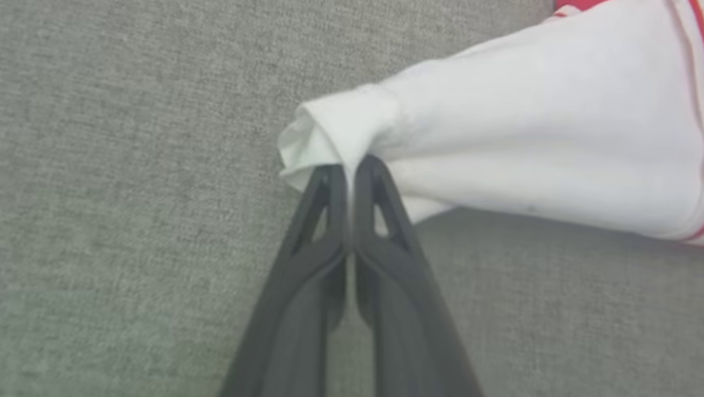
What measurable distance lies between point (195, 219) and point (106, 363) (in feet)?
0.131

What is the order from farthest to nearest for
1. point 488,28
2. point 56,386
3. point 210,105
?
point 488,28 → point 210,105 → point 56,386

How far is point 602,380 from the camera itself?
0.152 m

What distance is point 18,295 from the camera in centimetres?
13.1

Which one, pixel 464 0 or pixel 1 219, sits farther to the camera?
pixel 464 0

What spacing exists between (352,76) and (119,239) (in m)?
0.084

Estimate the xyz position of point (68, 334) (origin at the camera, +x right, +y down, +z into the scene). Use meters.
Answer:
(-0.068, 0.033, 0.130)

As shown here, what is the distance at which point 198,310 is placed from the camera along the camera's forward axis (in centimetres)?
13.8

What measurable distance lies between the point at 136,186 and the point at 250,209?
3.2 cm

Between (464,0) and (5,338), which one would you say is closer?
(5,338)

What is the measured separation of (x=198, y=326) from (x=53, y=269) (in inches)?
1.54

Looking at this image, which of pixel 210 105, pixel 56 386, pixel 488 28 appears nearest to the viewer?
pixel 56 386

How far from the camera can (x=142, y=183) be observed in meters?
0.145

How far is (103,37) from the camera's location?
6.18 inches

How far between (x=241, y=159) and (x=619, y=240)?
0.122 metres

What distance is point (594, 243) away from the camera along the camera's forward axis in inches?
6.46

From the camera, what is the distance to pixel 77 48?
154mm

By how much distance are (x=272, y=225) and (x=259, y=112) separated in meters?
0.036

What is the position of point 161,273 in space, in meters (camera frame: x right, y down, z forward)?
(-0.049, 0.019, 0.139)

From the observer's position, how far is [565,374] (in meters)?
0.151

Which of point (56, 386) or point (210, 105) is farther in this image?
point (210, 105)

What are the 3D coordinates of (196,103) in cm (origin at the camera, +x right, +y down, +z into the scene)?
(-4.7, -2.9, 15.4)

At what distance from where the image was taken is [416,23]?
0.180m
